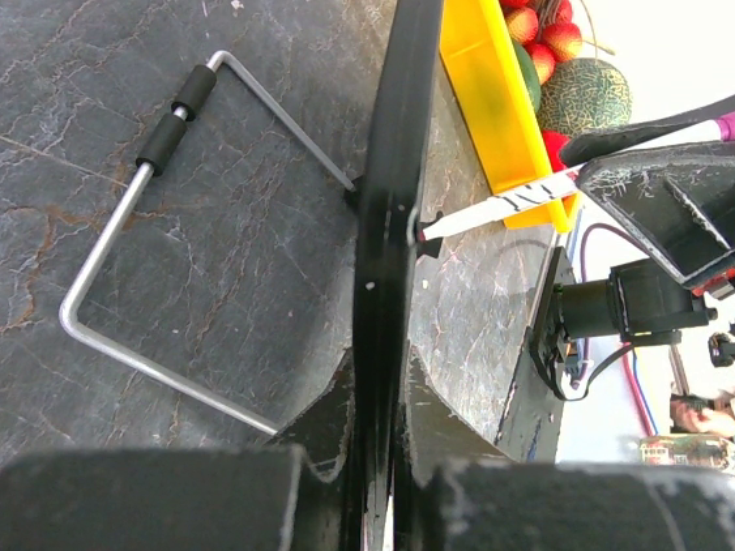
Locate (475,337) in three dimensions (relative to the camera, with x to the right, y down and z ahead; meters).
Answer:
(0.088, 0.051, 0.413)

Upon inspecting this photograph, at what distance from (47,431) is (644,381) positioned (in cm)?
99.3

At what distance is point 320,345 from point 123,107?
0.14 m

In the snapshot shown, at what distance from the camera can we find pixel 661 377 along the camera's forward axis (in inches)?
42.46

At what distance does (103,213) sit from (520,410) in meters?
0.39

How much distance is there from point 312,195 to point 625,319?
38.3 cm

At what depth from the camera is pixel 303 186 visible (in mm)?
276

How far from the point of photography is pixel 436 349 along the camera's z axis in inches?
14.15

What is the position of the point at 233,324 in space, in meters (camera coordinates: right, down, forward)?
(-0.058, 0.021, 0.222)

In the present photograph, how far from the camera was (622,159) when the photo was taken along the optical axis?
0.19 m

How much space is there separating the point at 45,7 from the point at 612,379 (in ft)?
2.68

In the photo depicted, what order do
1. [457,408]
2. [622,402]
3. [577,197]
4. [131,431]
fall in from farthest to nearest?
[622,402]
[577,197]
[457,408]
[131,431]

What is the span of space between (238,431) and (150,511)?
18.8 cm

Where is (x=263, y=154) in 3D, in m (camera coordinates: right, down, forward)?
(-0.051, -0.059, 0.256)

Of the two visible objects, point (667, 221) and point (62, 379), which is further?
point (667, 221)

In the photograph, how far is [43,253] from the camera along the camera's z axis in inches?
6.61

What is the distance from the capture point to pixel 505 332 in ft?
1.53

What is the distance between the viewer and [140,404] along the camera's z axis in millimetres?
184

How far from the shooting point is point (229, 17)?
25.4 centimetres

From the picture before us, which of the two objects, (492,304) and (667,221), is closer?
(667,221)

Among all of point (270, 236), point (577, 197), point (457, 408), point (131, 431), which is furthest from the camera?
point (577, 197)

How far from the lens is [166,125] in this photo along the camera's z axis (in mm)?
209

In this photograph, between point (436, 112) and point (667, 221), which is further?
point (436, 112)
